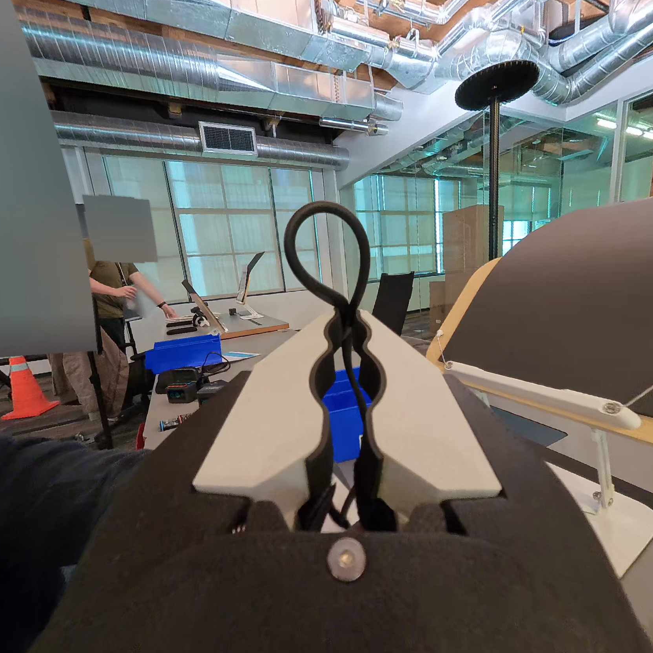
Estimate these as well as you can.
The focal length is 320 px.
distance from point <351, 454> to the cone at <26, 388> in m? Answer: 3.69 m.
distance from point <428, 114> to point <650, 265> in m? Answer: 4.01 m.
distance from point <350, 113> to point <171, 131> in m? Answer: 2.18 m.
